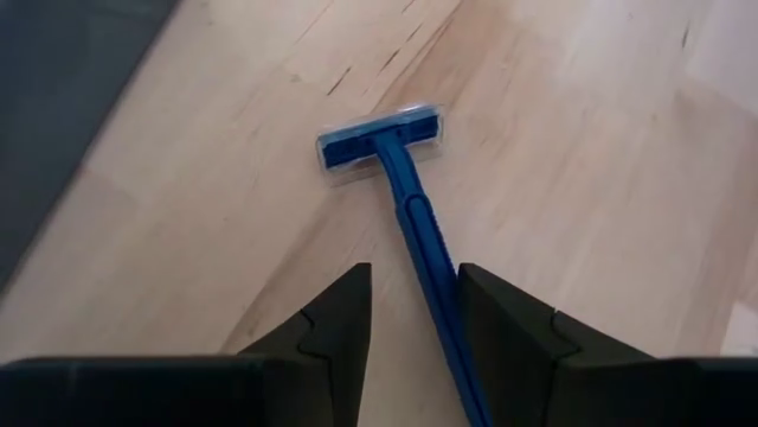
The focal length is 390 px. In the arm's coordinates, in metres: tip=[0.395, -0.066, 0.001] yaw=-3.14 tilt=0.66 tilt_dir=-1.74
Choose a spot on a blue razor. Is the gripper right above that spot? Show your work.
Blue razor: pixel (408, 195)
Going straight down, the gripper lands at: (417, 284)
Error right in the image ≈ -0.005 m
Error up in the image ≈ 0.022 m
Image right, in the arm's axes = (cos(yaw), sin(yaw)) = (cos(-3.14), sin(-3.14)) = (-1.000, -0.002)
Image up, in the arm's axes = (-sin(yaw), cos(yaw)) = (0.002, -1.000)
Move = error right × image right + error up × image up = -0.005 × (-1.000, -0.002) + 0.022 × (0.002, -1.000) = (0.005, -0.022) m
Goal = tip + move = (0.395, -0.066) + (0.005, -0.022) = (0.400, -0.088) m
Length of the move = √(0.005² + (-0.022)²) = 0.023 m
Lined up (within 0.02 m)? 0.023 ≥ 0.02, so no
